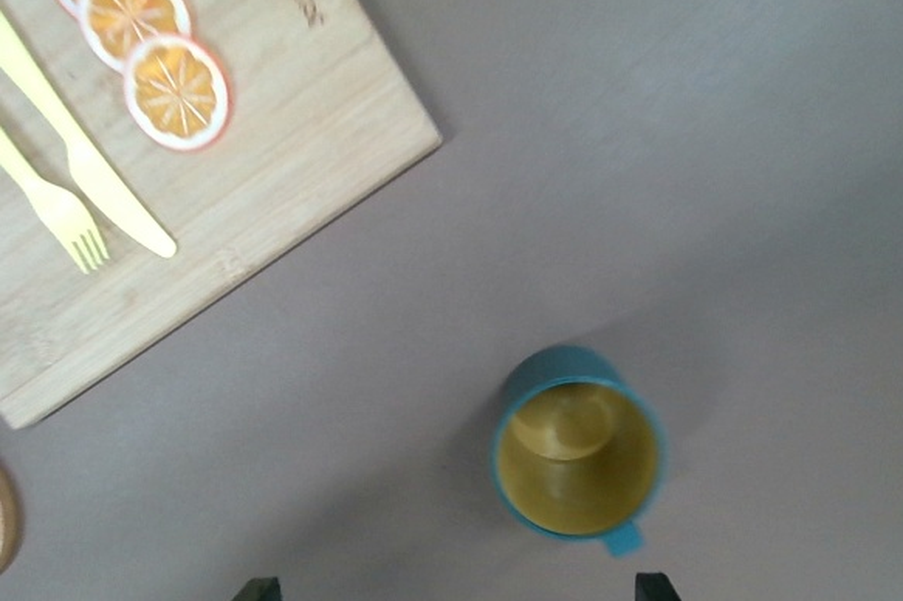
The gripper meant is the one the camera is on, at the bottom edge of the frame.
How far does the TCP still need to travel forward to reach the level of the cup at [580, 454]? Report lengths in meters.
0.194 m from the fingertips.
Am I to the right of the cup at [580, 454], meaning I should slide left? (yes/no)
No
